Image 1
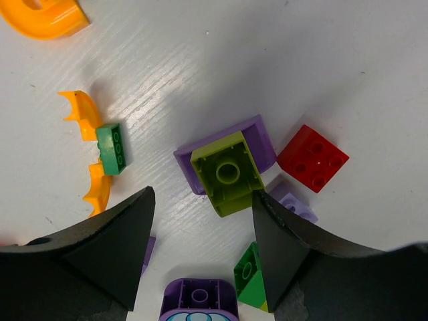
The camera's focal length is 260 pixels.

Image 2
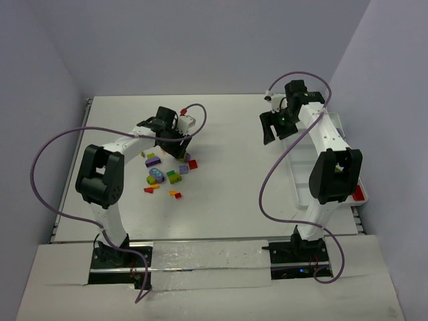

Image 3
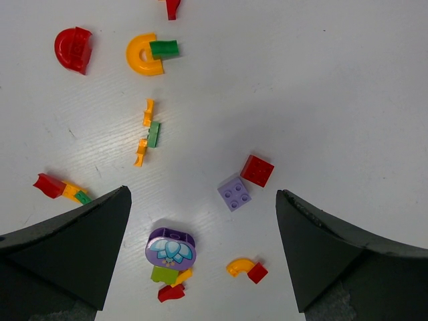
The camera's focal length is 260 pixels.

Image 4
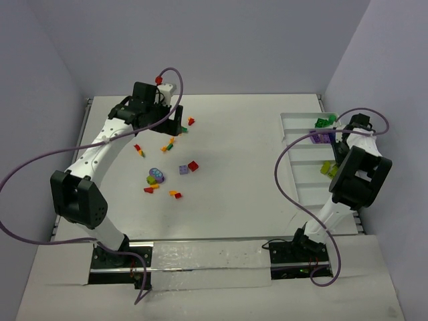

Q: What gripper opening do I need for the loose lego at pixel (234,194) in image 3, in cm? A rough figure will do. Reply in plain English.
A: Around 3 cm across.
